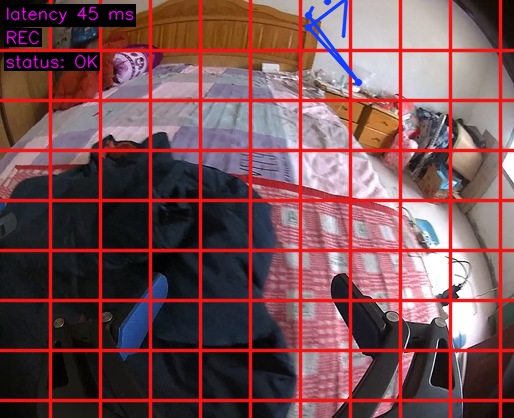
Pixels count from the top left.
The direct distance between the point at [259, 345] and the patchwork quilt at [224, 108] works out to 71 cm.
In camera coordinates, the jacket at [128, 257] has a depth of 17 cm.
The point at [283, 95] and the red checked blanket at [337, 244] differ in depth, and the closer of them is the red checked blanket at [337, 244].
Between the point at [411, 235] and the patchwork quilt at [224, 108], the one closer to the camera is the point at [411, 235].
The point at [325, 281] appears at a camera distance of 28 cm.
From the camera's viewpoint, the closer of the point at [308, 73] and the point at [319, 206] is the point at [319, 206].
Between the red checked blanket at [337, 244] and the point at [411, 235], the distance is 26 cm.
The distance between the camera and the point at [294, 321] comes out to 23 cm.
